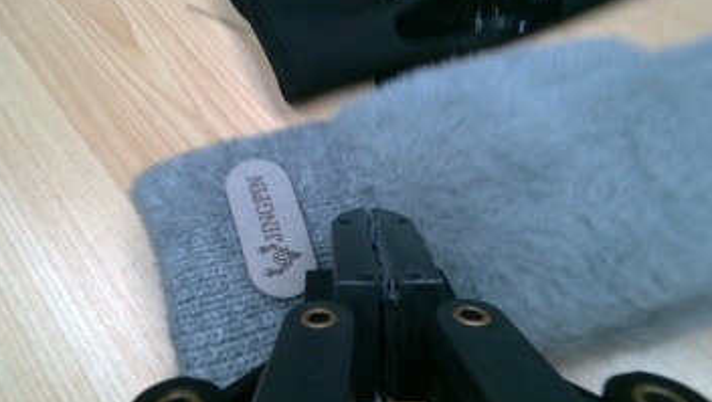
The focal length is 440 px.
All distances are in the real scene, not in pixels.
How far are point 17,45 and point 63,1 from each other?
0.030m

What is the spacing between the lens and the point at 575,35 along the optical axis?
177 mm

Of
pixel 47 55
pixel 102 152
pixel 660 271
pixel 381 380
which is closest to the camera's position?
pixel 381 380

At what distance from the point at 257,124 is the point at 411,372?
0.113 m

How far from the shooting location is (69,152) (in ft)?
0.517

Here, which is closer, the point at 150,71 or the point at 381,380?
the point at 381,380

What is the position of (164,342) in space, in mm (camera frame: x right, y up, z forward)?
(-57, -42, 126)

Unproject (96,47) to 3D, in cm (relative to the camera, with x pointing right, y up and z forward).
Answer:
(-11.0, 6.5, 18.1)

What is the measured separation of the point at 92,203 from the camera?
0.148 meters

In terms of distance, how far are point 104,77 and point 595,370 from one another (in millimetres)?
195

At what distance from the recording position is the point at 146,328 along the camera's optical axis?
0.128 meters

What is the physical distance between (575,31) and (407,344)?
0.158m

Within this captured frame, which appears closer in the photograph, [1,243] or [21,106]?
[1,243]

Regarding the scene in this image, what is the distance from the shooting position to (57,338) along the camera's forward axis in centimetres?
12.7

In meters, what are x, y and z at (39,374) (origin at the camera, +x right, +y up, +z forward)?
(-0.093, -0.051, 0.122)

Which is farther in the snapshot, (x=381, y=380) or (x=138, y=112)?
(x=138, y=112)

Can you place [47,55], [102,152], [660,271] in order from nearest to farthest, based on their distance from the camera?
[660,271]
[102,152]
[47,55]

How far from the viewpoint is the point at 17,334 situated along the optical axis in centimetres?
12.7

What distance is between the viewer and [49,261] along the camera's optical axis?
13.8cm

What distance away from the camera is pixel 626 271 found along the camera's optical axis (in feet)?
0.424

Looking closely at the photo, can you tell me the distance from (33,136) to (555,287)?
0.608 ft

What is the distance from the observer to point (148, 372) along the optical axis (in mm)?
122

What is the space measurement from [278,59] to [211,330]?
101mm
